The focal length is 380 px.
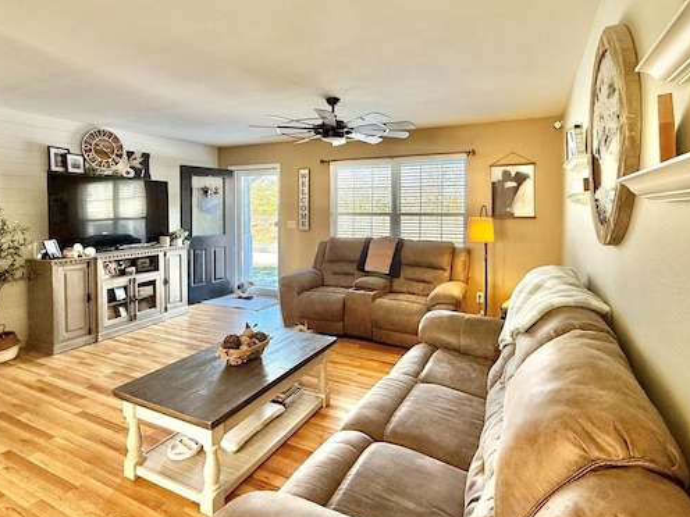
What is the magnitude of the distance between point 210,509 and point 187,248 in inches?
170

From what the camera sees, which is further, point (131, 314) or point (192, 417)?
point (131, 314)

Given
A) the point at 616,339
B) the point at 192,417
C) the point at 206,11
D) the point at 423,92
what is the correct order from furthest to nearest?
1. the point at 423,92
2. the point at 206,11
3. the point at 192,417
4. the point at 616,339

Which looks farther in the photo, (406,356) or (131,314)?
(131,314)

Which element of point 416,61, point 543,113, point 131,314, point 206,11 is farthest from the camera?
point 131,314

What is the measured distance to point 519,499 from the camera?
74 cm

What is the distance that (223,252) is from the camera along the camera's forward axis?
6.43m

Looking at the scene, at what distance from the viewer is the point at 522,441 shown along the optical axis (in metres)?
0.77

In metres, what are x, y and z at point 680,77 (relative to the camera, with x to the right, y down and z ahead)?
(0.73, -0.40, 0.77)

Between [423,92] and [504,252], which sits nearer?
[423,92]

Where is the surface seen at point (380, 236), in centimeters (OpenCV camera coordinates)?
(51, -28, 511)

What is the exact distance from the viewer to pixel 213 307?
5763 millimetres

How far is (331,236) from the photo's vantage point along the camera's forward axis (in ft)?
17.9

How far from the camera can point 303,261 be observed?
19.2ft

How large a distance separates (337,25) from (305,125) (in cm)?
225

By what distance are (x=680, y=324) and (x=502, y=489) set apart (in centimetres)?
59

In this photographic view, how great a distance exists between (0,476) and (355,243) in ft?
11.9

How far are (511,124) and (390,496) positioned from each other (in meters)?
4.25

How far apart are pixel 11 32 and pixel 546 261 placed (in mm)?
4777

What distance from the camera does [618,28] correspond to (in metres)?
1.32

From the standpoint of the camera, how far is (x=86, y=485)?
2.02m

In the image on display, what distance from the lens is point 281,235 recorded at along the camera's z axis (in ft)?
19.7

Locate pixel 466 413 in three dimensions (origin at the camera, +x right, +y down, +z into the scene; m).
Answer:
(0.57, 0.73, 1.69)
